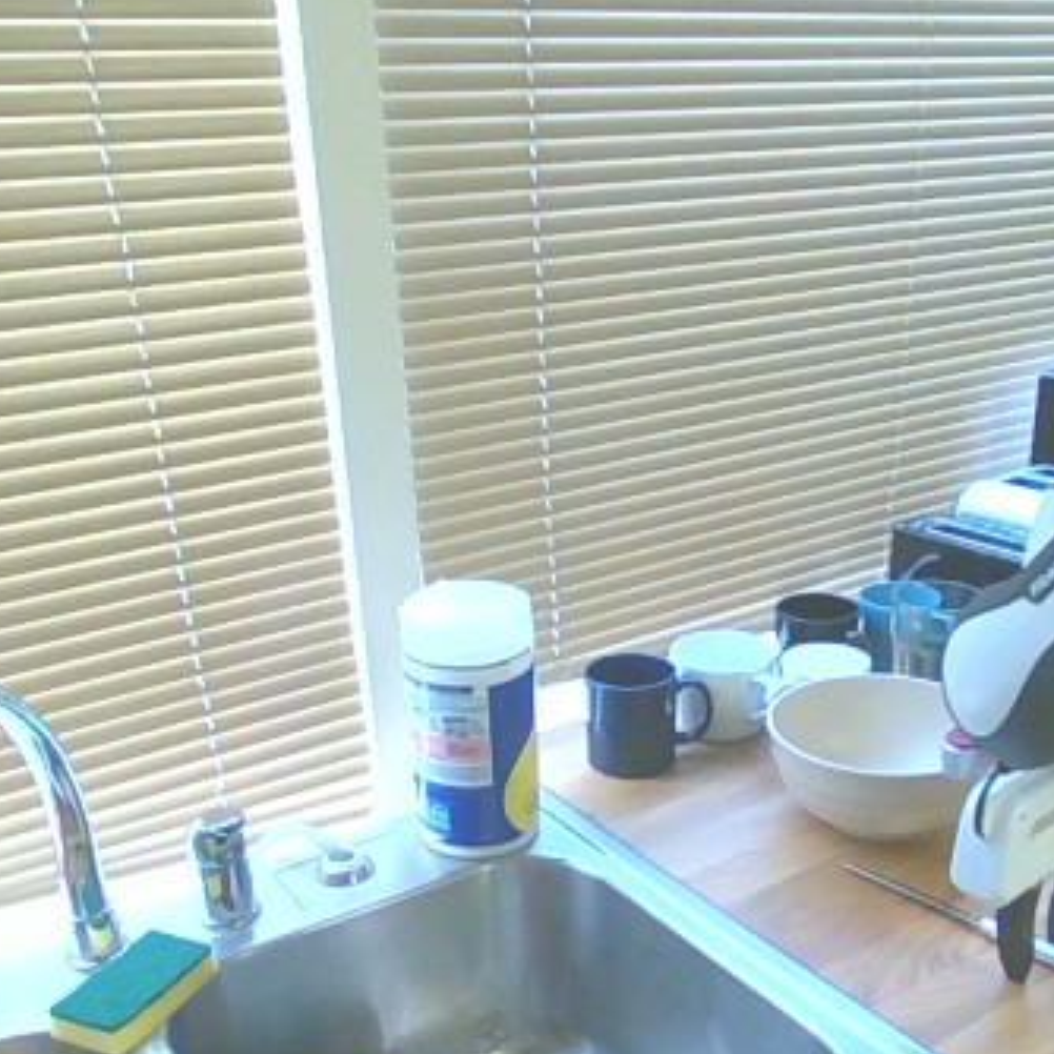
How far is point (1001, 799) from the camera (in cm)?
75.2
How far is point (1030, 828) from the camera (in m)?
0.770
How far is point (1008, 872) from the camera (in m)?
0.762
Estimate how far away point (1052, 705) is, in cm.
61.8
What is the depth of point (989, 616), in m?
0.647
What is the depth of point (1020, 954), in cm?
82.8
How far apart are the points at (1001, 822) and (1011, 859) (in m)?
0.029
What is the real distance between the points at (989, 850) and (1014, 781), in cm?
4.6
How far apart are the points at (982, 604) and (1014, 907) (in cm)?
25.6
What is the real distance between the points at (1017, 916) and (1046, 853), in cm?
5.2
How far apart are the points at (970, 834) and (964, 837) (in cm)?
0.5
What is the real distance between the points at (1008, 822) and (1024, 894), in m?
0.084
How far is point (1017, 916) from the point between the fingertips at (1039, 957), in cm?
8.3
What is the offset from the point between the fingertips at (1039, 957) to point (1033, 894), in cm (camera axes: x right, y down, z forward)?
-3.1, -5.5, -6.2
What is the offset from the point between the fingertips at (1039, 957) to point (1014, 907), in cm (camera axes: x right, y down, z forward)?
-4.3, -4.7, -6.2
